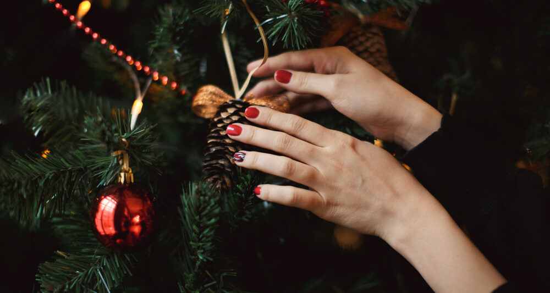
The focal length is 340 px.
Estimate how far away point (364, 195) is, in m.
0.324
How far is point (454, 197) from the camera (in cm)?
34.3
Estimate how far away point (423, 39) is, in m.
0.428
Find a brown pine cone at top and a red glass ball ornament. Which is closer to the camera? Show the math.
Brown pine cone at top: at (223, 144), depth ≈ 30.7 cm
Red glass ball ornament: at (124, 217), depth ≈ 26.7 cm
Compare the depths: 26.7 < 30.7
Closer to the camera: red glass ball ornament
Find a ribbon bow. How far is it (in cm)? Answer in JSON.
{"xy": [220, 97], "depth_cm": 34.0}
